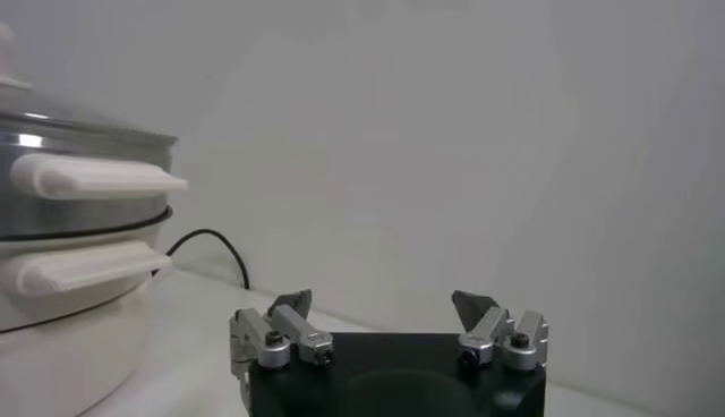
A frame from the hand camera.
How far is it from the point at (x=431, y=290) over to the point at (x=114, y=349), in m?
approx 0.353 m
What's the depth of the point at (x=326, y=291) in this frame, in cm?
The depth is 54.8 cm.
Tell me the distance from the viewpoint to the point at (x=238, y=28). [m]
Roughly 0.571 m from the viewpoint.
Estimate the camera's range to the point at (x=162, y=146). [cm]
It's roughly 30.5 cm from the lens.
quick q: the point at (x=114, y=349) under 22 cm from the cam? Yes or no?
no
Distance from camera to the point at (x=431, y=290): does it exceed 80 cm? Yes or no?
no
